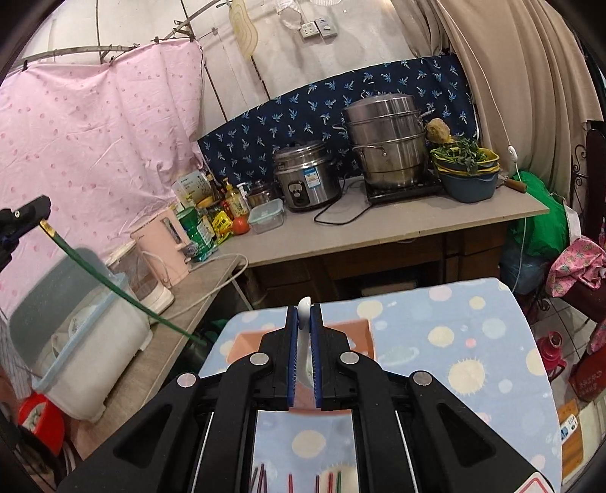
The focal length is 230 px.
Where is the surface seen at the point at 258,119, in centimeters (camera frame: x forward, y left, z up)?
(103.2, 23.6, 68.3)

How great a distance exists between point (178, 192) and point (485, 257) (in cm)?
142.5

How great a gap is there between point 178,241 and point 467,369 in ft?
2.929

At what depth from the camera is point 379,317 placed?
0.436m

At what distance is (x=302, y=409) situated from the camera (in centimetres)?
32.0

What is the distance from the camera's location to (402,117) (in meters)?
0.612

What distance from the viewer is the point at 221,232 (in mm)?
1010

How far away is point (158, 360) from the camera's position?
0.429 metres

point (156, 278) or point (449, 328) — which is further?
point (156, 278)

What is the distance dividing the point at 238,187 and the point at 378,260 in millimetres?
834

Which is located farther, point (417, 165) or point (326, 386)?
point (417, 165)

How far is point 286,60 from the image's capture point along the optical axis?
0.913m

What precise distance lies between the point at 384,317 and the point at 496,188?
2.253ft

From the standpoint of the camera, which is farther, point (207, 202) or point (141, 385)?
point (207, 202)

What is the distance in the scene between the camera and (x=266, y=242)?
2.769 feet

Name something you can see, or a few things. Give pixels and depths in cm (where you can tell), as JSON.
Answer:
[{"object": "rice cooker", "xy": [306, 176], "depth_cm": 87.2}, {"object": "steel steamer", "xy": [386, 140], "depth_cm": 66.3}, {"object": "green chopstick", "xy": [108, 284]}, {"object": "pink caddy", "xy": [360, 335], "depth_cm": 28.0}, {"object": "white ceramic spoon", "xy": [303, 341]}, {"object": "dotted blue tablecloth", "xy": [465, 352], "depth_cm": 29.3}]

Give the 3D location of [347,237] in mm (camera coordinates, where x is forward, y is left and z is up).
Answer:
(681, -125, 51)

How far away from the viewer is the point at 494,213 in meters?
0.520
